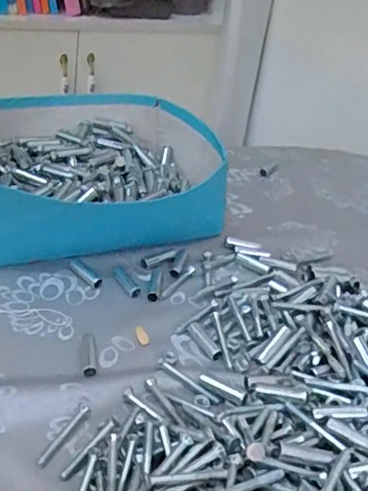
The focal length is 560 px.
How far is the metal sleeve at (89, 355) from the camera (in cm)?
46.4
